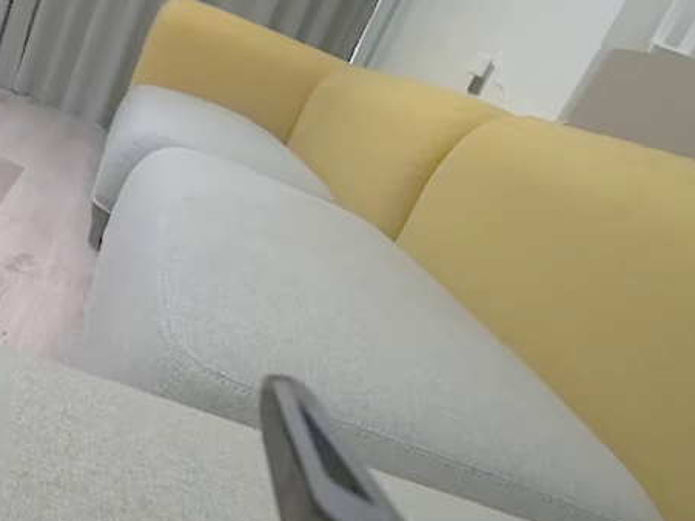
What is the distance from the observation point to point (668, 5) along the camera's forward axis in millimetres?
2026

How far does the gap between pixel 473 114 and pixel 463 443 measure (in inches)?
48.72

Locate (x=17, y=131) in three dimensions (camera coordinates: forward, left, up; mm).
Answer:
(2629, 1183, 493)

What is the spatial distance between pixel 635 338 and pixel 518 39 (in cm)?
151.1

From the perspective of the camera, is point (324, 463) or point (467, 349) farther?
point (467, 349)

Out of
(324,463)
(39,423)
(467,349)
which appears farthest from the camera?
(467,349)

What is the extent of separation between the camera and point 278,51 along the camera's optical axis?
2.83 meters

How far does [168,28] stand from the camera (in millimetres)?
2787

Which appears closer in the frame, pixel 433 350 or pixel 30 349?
pixel 433 350

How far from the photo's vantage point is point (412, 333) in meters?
0.90

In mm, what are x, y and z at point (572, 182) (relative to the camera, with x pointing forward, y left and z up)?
(1338, -332, 115)

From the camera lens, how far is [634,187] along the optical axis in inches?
48.24

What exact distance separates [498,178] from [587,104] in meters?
0.57

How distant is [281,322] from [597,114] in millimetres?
1394

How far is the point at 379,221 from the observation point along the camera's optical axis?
187.1 centimetres

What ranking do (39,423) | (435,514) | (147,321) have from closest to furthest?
1. (39,423)
2. (435,514)
3. (147,321)

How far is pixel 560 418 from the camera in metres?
0.93

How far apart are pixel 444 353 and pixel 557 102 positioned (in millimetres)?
1338

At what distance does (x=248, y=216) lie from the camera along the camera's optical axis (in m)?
1.11

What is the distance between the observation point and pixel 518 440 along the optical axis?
2.559 ft

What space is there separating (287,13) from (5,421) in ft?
11.60

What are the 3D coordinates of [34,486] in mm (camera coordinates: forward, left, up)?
(292, 128, -95)

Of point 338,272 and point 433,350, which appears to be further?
point 338,272
